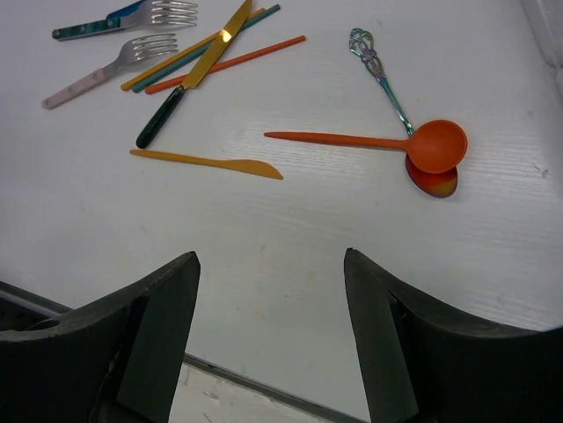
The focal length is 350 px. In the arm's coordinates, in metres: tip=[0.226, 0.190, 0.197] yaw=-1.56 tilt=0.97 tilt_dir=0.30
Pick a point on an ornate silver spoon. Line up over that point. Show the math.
Ornate silver spoon: at (381, 75)
Going straight down, the gripper lands at: (353, 241)
Offset right in the picture ≈ 0.029 m
Offset up in the picture ≈ 0.142 m
Picture right, in the arm's axes = (cos(yaw), sin(yaw)) = (cos(-1.56), sin(-1.56)) = (0.011, -1.000)
Picture up, in the arm's axes = (-sin(yaw), cos(yaw)) = (1.000, 0.011)
Move = offset right * picture right + offset up * picture up = 0.029 * (0.011, -1.000) + 0.142 * (1.000, 0.011) = (0.142, -0.027) m
Goal = tip + move = (0.226, 0.190) + (0.142, -0.027) = (0.368, 0.163) m
Distance to move = sqrt(0.142^2 + (-0.027)^2) = 0.145 m
Already lined up (within 0.02 m)? 0.145 >= 0.02, so no
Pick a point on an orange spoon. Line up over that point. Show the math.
Orange spoon: at (378, 141)
Going straight down, the gripper lands at: (353, 241)
Offset right in the picture ≈ 0.025 m
Offset up in the picture ≈ 0.086 m
Picture right, in the arm's axes = (cos(yaw), sin(yaw)) = (cos(-1.56), sin(-1.56)) = (0.011, -1.000)
Picture up, in the arm's axes = (-sin(yaw), cos(yaw)) = (1.000, 0.011)
Move = offset right * picture right + offset up * picture up = 0.025 * (0.011, -1.000) + 0.086 * (1.000, 0.011) = (0.086, -0.024) m
Goal = tip + move = (0.226, 0.190) + (0.086, -0.024) = (0.312, 0.166) m
Distance to move = sqrt(0.086^2 + (-0.024)^2) = 0.089 m
Already lined up (within 0.02 m)? 0.089 >= 0.02, so no
